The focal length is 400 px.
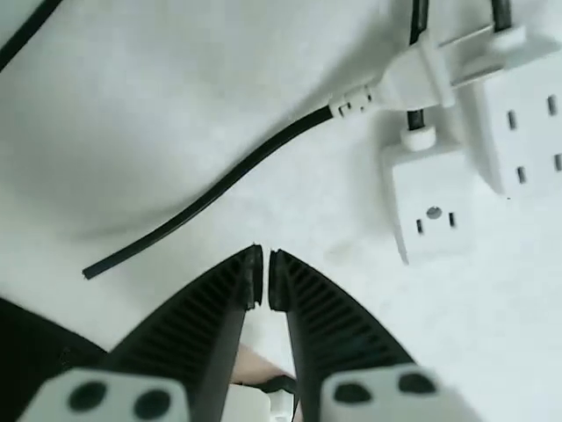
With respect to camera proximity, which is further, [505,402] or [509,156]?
[505,402]

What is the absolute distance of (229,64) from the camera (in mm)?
144

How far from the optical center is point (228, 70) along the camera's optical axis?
14.5cm

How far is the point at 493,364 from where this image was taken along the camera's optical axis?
0.725 feet

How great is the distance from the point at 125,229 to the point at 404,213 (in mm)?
124

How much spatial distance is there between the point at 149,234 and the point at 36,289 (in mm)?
77

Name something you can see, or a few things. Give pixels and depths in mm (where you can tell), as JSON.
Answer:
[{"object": "white plug", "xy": [395, 83], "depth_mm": 133}, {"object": "long black cord", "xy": [220, 181]}]

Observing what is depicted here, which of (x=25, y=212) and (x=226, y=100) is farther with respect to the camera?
(x=25, y=212)

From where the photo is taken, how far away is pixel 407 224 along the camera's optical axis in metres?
0.154

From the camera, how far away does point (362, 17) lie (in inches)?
5.25

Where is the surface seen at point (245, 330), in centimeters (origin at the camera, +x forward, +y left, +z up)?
(21.8, 1.7, -6.8)

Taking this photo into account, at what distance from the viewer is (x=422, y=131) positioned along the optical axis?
139 mm

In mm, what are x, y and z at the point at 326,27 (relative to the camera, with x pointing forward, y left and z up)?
(136, -17, 60)

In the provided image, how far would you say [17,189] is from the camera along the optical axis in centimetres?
17.7

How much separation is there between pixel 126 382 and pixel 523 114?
5.35 inches

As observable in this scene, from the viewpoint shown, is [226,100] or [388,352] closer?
[388,352]

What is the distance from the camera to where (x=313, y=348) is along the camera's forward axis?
8.9 cm

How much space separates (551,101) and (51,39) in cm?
17.0
